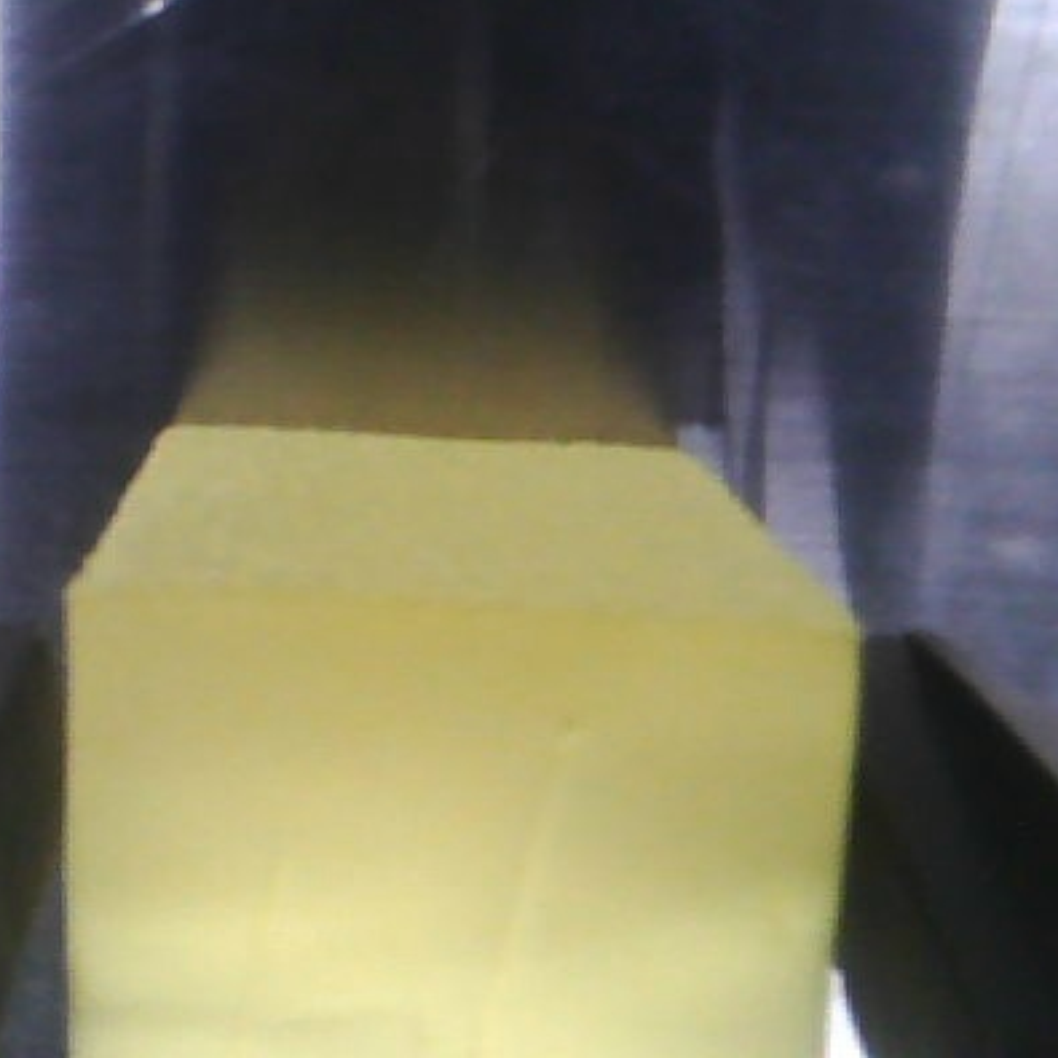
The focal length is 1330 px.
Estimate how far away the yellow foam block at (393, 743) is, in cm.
9.0
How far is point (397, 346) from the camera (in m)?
0.14
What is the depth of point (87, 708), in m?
0.09
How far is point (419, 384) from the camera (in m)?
0.14
